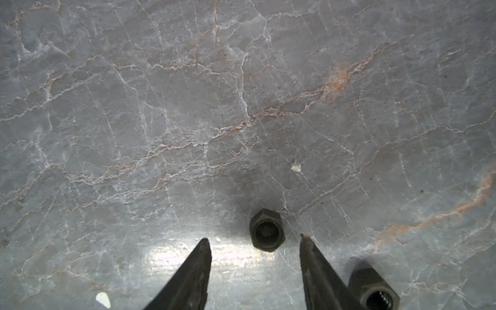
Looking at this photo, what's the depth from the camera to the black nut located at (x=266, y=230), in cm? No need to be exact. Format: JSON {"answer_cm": 11}
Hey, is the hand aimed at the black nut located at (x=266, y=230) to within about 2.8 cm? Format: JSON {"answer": true}
